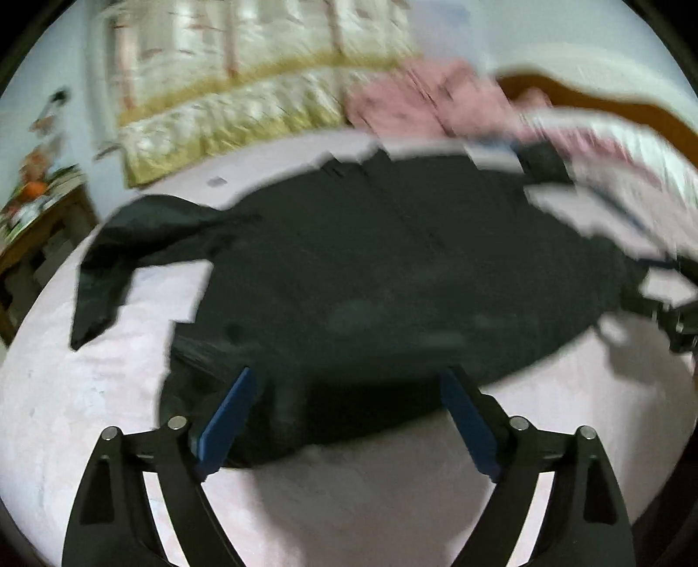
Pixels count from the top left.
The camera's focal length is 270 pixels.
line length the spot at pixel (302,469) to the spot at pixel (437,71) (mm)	1232
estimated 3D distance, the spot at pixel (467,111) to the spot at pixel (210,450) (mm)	1045
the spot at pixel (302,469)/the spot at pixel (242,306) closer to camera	spot at pixel (302,469)
